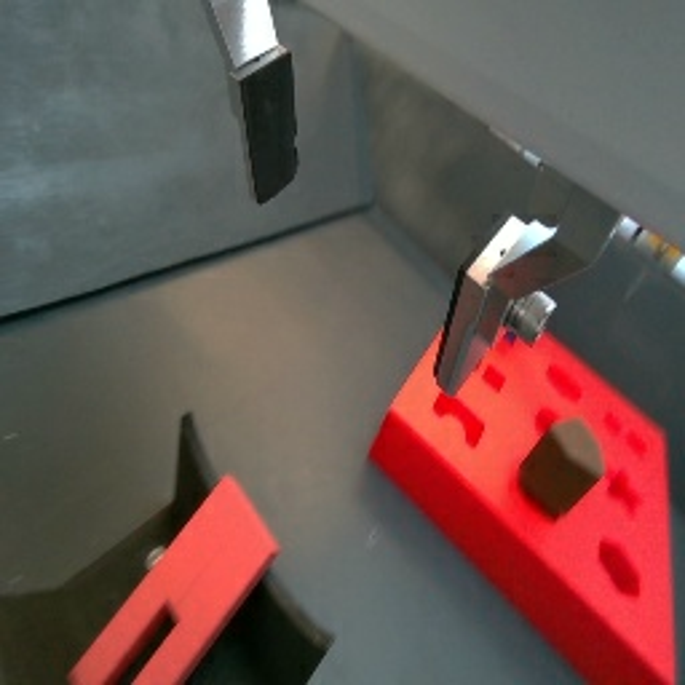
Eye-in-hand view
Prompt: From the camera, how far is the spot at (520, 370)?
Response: 41.6 centimeters

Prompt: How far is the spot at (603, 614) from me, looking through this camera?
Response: 28.4 centimeters

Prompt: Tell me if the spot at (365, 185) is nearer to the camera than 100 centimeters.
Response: Yes

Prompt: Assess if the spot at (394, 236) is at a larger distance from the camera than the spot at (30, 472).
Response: Yes

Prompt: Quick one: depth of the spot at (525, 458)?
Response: 31.8 centimeters

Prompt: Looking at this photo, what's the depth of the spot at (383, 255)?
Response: 55.0 centimeters

